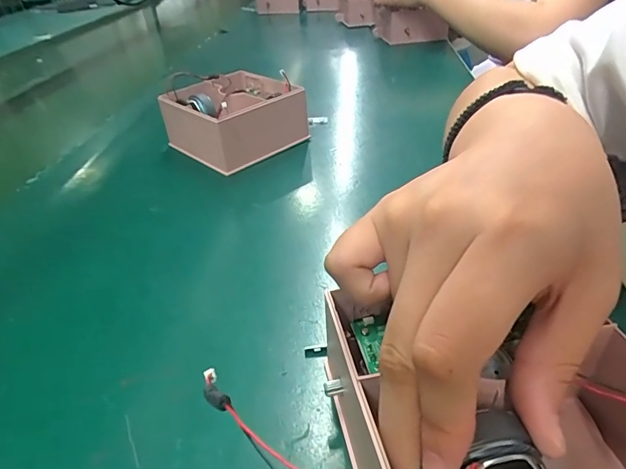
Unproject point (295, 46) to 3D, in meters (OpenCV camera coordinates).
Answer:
(-0.038, -0.405, 0.938)

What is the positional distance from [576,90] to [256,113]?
0.236 metres

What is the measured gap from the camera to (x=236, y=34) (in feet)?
3.006

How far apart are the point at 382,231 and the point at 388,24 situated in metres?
0.665

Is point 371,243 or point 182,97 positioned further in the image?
point 182,97

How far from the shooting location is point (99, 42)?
1110 millimetres

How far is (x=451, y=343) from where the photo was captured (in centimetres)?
10.8

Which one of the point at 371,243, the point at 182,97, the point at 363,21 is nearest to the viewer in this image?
the point at 371,243

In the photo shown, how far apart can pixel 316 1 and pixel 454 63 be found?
1.357 feet

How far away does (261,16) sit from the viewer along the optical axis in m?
0.990

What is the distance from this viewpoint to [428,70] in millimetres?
735

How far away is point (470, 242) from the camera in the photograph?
0.398 feet

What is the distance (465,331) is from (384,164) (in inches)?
28.09

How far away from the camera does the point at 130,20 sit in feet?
3.436

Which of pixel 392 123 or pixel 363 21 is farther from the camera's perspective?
pixel 363 21

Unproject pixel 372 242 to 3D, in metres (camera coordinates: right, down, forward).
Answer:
(0.021, 0.003, 0.155)

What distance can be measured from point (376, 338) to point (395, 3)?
647 mm

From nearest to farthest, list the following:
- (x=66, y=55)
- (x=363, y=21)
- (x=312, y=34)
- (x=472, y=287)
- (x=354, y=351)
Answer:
(x=472, y=287) → (x=354, y=351) → (x=363, y=21) → (x=312, y=34) → (x=66, y=55)

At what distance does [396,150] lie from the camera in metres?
0.790

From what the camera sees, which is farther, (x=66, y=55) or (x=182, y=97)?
(x=66, y=55)

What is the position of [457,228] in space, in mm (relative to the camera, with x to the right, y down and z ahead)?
(41, -2, 124)

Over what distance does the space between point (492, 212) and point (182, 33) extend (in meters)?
1.013

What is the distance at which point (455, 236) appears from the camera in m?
0.124
